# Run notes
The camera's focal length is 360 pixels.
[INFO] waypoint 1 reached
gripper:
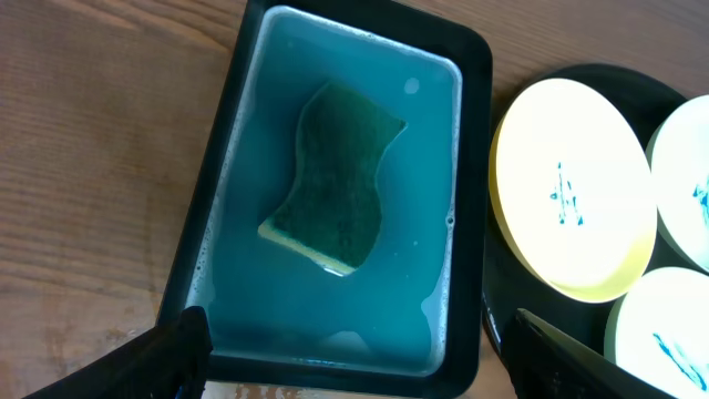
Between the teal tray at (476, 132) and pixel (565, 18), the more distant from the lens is pixel (565, 18).
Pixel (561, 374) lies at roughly 7.0 centimeters from the camera.
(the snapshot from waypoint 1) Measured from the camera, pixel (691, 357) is 30.3 centimeters away.
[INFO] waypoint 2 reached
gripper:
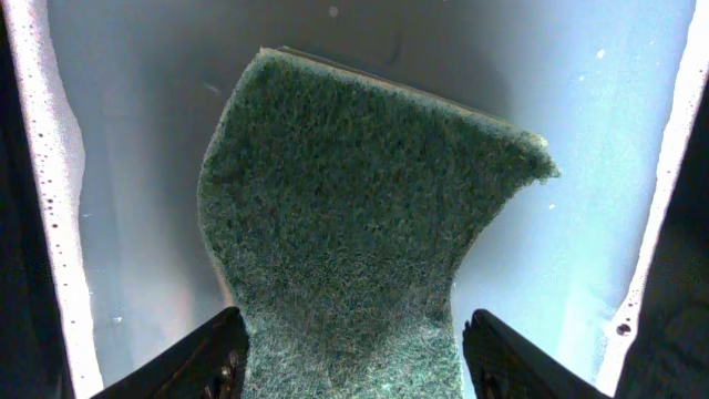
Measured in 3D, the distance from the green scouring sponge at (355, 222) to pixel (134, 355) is 8.2 centimeters.
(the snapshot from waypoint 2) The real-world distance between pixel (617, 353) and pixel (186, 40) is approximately 16.0 centimeters.
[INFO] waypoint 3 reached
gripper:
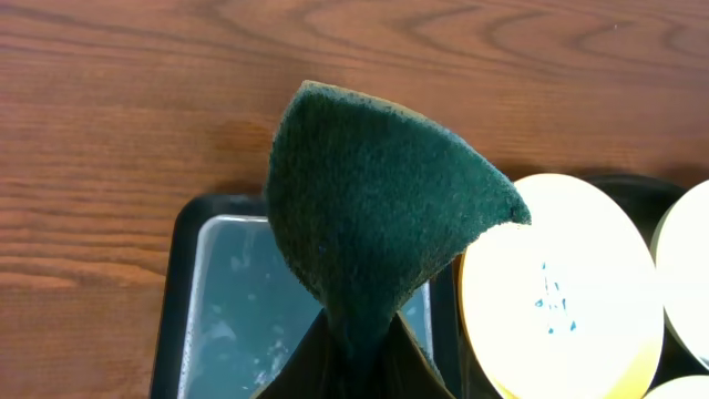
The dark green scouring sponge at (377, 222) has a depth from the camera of 8.0 centimeters.
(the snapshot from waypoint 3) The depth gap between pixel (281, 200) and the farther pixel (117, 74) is 21.1 centimeters.
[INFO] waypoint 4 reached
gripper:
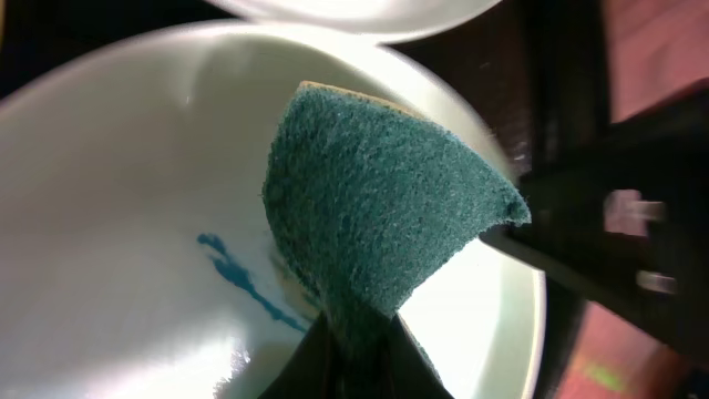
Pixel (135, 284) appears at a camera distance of 10.2 centimeters.
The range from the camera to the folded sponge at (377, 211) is 8.5 centimeters.
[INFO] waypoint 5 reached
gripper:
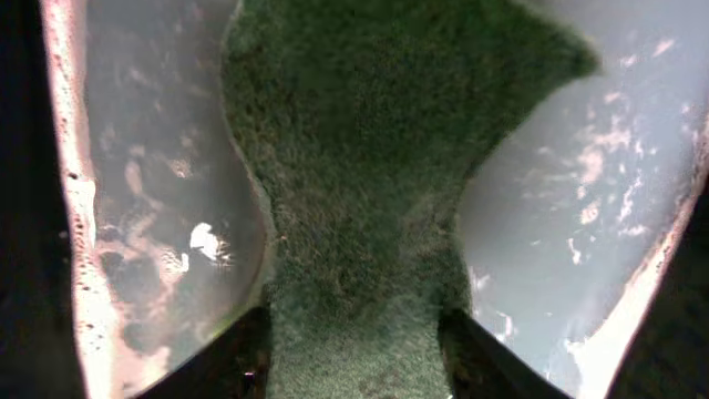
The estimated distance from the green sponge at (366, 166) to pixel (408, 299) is 3.9 centimeters.
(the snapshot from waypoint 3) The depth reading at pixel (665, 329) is 30.6 centimeters.
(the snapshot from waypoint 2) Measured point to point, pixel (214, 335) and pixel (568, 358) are 11.4 centimeters apart.
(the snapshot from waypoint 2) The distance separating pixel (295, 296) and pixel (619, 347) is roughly 11.1 centimeters.
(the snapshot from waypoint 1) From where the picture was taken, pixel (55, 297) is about 20.2 centimeters away.
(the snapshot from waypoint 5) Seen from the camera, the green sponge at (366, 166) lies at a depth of 8.8 centimeters.
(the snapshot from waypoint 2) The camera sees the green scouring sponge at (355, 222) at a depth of 8.2 centimeters.
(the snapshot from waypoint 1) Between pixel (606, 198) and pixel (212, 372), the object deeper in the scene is pixel (606, 198).
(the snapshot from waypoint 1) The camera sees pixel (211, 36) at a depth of 26.5 centimeters.
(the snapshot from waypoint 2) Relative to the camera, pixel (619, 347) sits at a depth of 11.9 centimeters.
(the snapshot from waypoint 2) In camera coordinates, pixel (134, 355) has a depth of 10.6 centimeters.
